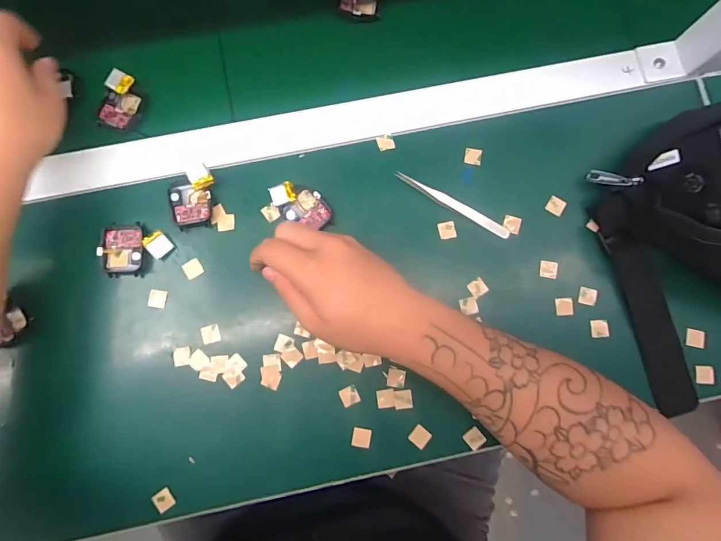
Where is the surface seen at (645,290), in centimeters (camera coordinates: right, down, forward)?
(26.0, 1.9, 37.7)

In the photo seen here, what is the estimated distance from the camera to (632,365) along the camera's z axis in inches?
15.05

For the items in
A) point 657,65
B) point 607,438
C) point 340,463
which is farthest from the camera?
point 657,65

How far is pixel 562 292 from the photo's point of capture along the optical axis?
0.38 meters

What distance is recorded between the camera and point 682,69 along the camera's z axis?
0.40 metres

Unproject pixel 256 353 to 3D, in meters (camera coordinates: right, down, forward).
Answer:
(-0.093, 0.073, 0.367)

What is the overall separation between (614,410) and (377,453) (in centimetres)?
18.9

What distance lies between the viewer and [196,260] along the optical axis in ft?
1.23

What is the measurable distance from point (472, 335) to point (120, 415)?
31.6 cm

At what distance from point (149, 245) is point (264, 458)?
0.695 feet

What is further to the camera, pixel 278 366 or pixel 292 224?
pixel 278 366

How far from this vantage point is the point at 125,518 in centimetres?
35.0

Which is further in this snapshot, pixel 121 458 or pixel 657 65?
pixel 657 65

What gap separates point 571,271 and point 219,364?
331mm

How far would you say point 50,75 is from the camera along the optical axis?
1.144ft

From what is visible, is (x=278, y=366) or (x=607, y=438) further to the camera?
(x=278, y=366)

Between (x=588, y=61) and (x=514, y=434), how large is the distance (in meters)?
0.37

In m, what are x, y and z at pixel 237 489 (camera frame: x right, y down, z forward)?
(-0.105, 0.187, 0.354)

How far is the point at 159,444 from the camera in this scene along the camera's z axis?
36.0 cm

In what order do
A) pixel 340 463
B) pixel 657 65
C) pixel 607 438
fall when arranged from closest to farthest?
pixel 607 438 < pixel 340 463 < pixel 657 65

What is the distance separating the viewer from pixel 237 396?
36.1 centimetres

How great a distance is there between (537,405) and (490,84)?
0.30 meters

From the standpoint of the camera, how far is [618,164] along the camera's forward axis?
1.290 feet
